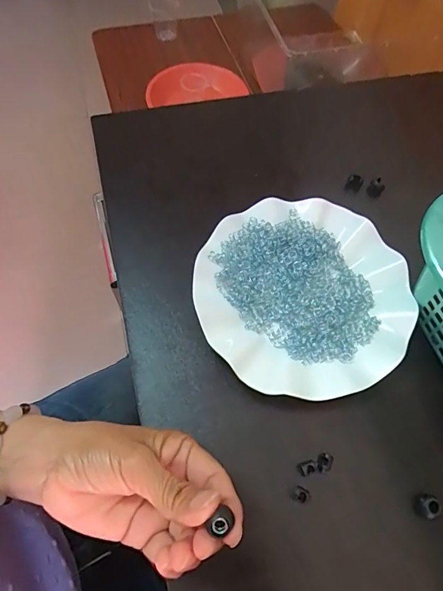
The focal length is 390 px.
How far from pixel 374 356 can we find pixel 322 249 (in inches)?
4.22

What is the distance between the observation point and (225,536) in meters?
0.201

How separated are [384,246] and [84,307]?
97.4 centimetres

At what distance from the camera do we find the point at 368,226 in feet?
1.195

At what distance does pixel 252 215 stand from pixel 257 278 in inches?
2.44

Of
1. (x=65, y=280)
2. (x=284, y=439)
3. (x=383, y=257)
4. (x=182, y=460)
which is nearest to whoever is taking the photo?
(x=182, y=460)

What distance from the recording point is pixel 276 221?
36.3 centimetres

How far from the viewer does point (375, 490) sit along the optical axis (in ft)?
0.938

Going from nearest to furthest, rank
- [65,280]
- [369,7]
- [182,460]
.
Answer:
[182,460] < [369,7] < [65,280]

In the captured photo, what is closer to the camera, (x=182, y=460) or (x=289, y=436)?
(x=182, y=460)

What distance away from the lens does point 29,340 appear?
1.122m

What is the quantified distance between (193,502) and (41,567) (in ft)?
0.574

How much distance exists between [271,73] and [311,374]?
0.720 meters

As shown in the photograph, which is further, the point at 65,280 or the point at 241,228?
the point at 65,280

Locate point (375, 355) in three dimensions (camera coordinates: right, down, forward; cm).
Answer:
(12.4, 4.8, 31.5)

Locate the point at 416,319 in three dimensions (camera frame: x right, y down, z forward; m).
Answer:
(0.163, 0.020, 0.325)

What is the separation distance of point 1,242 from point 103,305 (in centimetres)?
35.2

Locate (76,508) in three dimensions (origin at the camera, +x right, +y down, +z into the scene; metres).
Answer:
(-0.088, 0.130, 0.238)

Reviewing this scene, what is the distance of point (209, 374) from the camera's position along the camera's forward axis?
310 mm

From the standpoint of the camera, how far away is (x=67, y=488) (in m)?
0.235

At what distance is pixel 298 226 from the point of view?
0.366m

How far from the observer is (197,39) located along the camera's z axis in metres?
0.888

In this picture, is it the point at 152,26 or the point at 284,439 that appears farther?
the point at 152,26
